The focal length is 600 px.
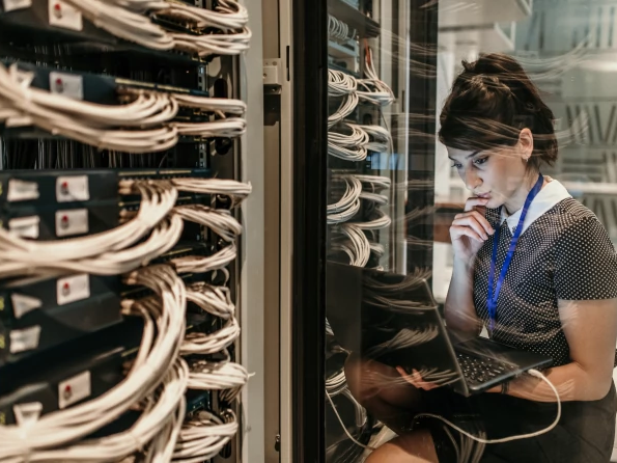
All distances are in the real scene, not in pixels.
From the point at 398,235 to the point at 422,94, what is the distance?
1.08 feet

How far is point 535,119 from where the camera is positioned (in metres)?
1.23

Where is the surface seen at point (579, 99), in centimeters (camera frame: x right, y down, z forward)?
(53, -26, 119)

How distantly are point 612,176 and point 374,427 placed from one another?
0.78m

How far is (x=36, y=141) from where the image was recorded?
91 cm

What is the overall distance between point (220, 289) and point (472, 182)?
0.61m

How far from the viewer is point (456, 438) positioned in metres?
1.35

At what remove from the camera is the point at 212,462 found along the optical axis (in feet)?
3.80

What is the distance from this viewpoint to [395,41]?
1.39 m

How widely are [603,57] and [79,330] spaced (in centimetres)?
106

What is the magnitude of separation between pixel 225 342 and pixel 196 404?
14cm

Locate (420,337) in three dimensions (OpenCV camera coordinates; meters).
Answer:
(0.25, 0.24, 1.35)

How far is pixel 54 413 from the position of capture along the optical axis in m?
0.72

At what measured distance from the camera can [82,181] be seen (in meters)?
0.80

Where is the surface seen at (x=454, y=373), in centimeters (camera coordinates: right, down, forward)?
(32, 31, 132)

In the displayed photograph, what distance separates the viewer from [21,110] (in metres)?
0.68

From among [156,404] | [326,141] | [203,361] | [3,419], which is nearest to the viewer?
[3,419]

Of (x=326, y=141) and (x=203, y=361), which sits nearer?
(x=203, y=361)

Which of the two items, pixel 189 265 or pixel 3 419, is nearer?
pixel 3 419

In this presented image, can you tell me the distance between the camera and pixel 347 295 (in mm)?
1418

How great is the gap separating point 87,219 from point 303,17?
0.66 meters

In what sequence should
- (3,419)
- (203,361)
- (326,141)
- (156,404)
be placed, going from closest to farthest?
(3,419)
(156,404)
(203,361)
(326,141)

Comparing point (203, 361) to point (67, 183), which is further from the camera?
point (203, 361)
